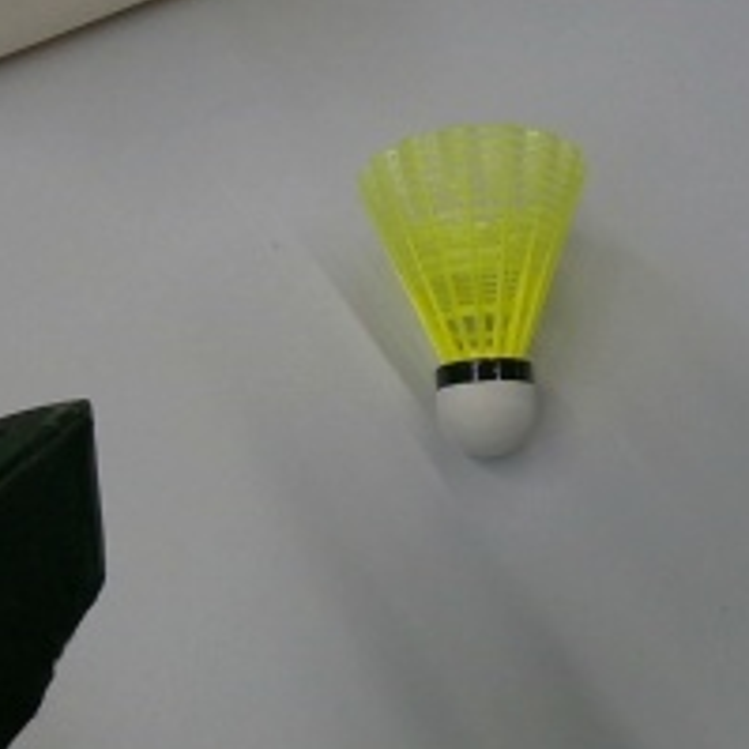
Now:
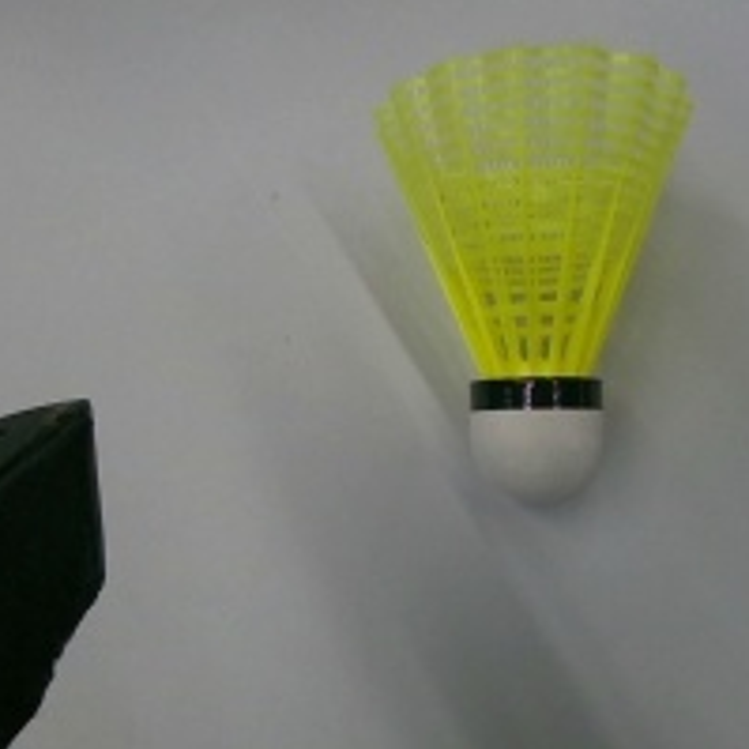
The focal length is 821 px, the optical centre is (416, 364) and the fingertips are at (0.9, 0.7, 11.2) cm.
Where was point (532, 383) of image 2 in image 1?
[479, 361]
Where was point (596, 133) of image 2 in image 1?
[518, 185]
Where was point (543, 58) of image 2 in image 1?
[478, 133]
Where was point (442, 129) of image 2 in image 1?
[409, 184]
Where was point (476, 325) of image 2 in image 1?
[437, 325]
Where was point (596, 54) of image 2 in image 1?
[515, 131]
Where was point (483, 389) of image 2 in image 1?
[444, 373]
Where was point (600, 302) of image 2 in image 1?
[528, 305]
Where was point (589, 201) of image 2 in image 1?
[515, 233]
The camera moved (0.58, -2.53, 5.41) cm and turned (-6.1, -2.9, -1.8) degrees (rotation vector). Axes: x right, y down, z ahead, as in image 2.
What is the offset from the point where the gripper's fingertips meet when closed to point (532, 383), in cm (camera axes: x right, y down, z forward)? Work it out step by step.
Match in image 1: (479, 361)
Lens distortion: small
Without the rotation = (479, 361) rotated by (6.1, 2.9, 1.8) degrees = (523, 276)
Disparity in y = 276 - 383 = -107 px
Pixels from centre = 276 - 364 = -88 px
Depth = (focal length × move down - pixels from centre × move ahead) / disparity = (821 × (-2.53) - (-88) × 5.41) / (-107) = (-2077.13 - (-476.08)) / (-107) = -1601.05 / (-107) = 15.0 cm
Right of the camera = (x - centre x) × depth / focal length = (532 - 416) × 15.0 / 821 = 2.1 cm
Down from the camera = (y - centre y) × depth / focal length = (383 - 364) × 15.0 / 821 = 0.3 cm
Offset = (right, down, depth) - fingertips = (2.1, 0.3, 15.0) - (0.9, 0.7, 11.2) = (1.2, -0.4, 3.8) cm
Between the fingers? no
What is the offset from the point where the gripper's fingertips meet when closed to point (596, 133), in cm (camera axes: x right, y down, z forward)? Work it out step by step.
Match in image 1: (518, 185)
Lens distortion: small
Without the rotation = (518, 185) rotated by (6.1, 2.9, 1.8) degrees = (571, 93)
Disparity in y = 93 - 133 = -40 px
Pixels from centre = 93 - 364 = -271 px
Depth = (focal length × move down - pixels from centre × move ahead) / disparity = (821 × (-2.53) - (-271) × 5.41) / (-40) = (-2077.13 - (-1466.11)) / (-40) = -611.02 / (-40) = 15.3 cm
Right of the camera = (x - centre x) × depth / focal length = (596 - 416) × 15.3 / 821 = 3.4 cm
Down from the camera = (y - centre y) × depth / focal length = (133 - 364) × 15.3 / 821 = -4.3 cm
Offset = (right, down, depth) - fingertips = (3.4, -4.3, 15.3) - (0.9, 0.7, 11.2) = (2.5, -5.0, 4.1) cm
Between the fingers? no
